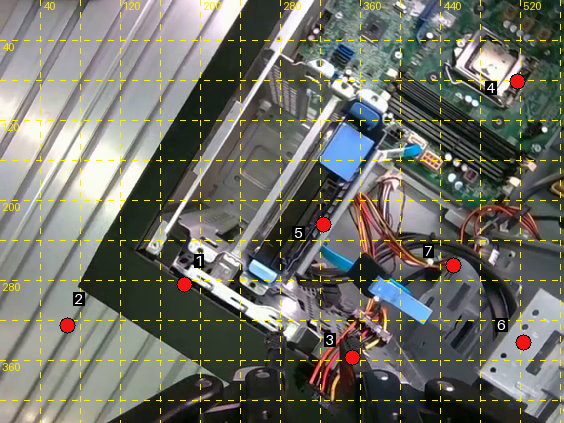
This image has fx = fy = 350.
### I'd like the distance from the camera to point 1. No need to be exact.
~19 centimeters

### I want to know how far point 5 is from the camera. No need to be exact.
~22 centimeters

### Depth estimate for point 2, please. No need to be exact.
~38 centimeters

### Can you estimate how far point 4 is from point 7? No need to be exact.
~19 centimeters

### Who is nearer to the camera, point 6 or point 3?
point 3

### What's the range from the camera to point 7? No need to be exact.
~30 centimeters

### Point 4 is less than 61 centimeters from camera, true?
yes

